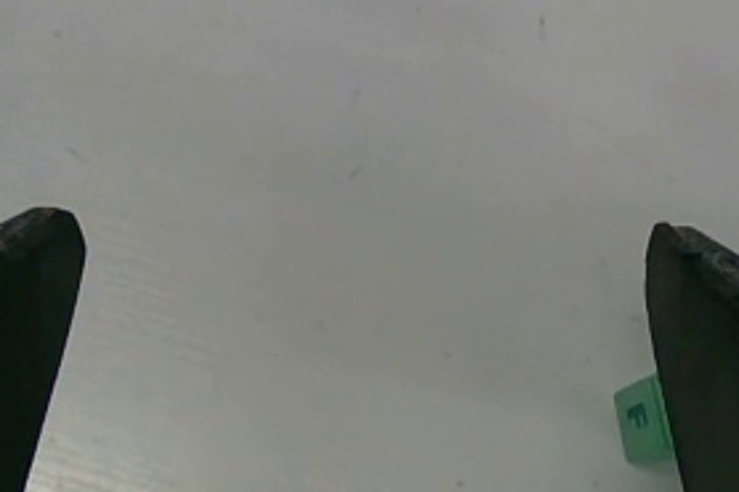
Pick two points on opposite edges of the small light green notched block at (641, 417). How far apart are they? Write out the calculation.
Actual size ≈ 3.0 cm
Endpoints: (634, 385), (651, 460)
Size in the image = √((651 - 634)² + (460 - 385)²) = 77 px
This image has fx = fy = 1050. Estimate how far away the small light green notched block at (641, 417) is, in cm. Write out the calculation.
Depth = focal length × actual size / size in the image = 1050 × 3.0 / 77 = 40.9 cm
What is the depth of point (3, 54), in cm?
43.8
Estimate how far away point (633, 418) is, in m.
0.431
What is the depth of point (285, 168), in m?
0.451
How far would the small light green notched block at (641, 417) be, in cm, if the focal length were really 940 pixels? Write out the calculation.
Depth = focal length × actual size / size in the image = 940 × 3.0 / 77 = 36.6 cm
